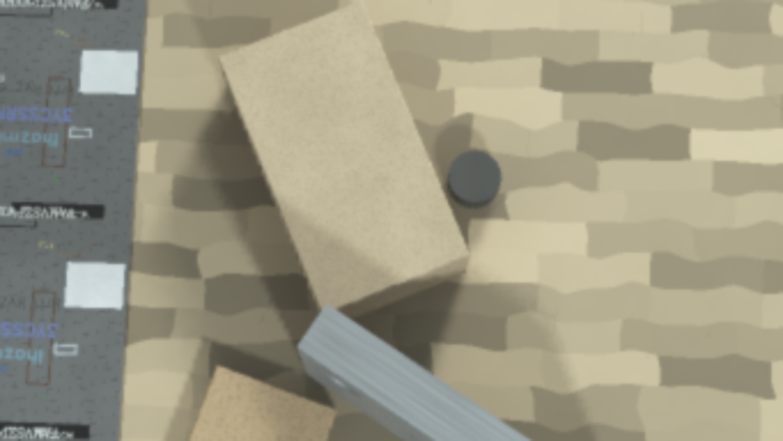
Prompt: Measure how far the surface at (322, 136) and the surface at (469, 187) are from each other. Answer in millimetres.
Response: About 90 mm

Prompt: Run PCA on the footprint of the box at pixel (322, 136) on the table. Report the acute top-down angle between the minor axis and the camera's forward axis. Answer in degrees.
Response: About 68°

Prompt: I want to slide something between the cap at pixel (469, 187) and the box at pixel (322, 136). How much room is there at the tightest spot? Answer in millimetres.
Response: About 9 mm

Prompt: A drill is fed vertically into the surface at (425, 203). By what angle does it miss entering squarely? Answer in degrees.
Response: About 0°

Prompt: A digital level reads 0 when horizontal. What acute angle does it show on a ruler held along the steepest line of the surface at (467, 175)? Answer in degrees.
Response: About 0°

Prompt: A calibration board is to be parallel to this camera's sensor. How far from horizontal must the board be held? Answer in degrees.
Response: About 11°

